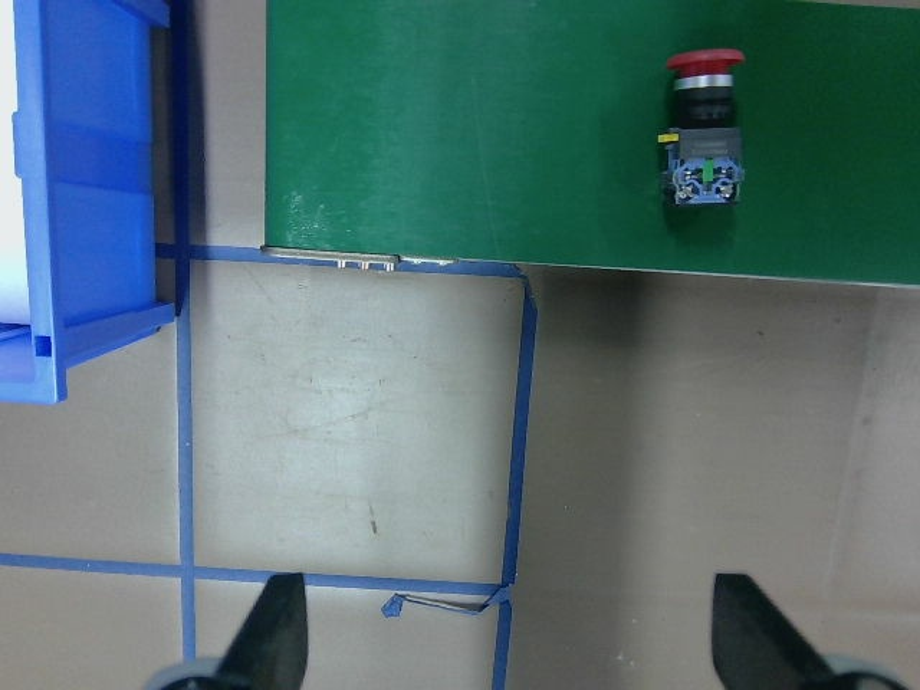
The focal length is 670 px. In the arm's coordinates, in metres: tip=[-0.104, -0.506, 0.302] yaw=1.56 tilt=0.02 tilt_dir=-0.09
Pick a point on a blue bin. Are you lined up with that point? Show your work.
Blue bin: at (81, 122)
Spot straight below the gripper: (485, 368)
Offset right in the picture ≈ -0.214 m
Offset up in the picture ≈ 0.153 m
Picture right, in the arm's axes = (cos(yaw), sin(yaw)) = (cos(1.56), sin(1.56)) = (0.011, 1.000)
Picture up, in the arm's axes = (-sin(yaw), cos(yaw)) = (-1.000, 0.011)
Move = offset right × picture right + offset up × picture up = -0.214 × (0.011, 1.000) + 0.153 × (-1.000, 0.011) = (-0.155, -0.212) m
Target = tip + move = (-0.104, -0.506) + (-0.155, -0.212) = (-0.259, -0.718) m
Length of the move = √((-0.155)² + (-0.212)²) = 0.263 m
Lined up (within 0.02 m)? 0.263 ≥ 0.02, so no
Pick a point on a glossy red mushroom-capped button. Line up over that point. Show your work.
Glossy red mushroom-capped button: at (713, 61)
Spot straight below the gripper: (485, 368)
Offset right in the picture ≈ 0.118 m
Offset up in the picture ≈ 0.176 m
Picture right, in the arm's axes = (cos(yaw), sin(yaw)) = (cos(1.56), sin(1.56)) = (0.011, 1.000)
Picture up, in the arm's axes = (-sin(yaw), cos(yaw)) = (-1.000, 0.011)
Move = offset right × picture right + offset up × picture up = 0.118 × (0.011, 1.000) + 0.176 × (-1.000, 0.011) = (-0.175, 0.120) m
Target = tip + move = (-0.104, -0.506) + (-0.175, 0.120) = (-0.279, -0.386) m
Length of the move = √((-0.175)² + 0.120²) = 0.212 m
Already lined up (within 0.02 m)? 0.212 ≥ 0.02, so no
